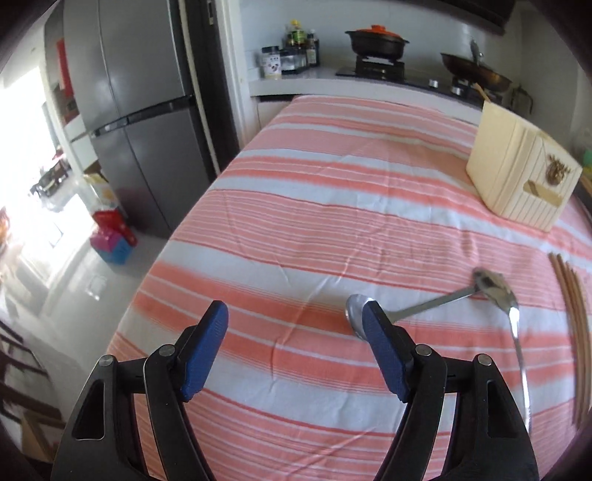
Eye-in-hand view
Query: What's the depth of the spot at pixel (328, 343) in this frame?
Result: roughly 5.5 inches
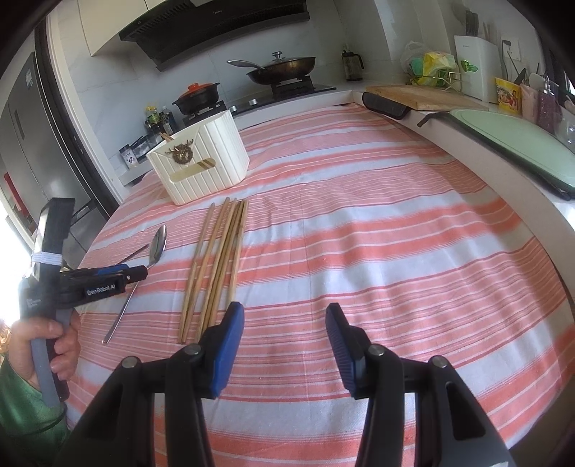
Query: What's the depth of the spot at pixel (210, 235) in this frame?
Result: roughly 11.6 inches
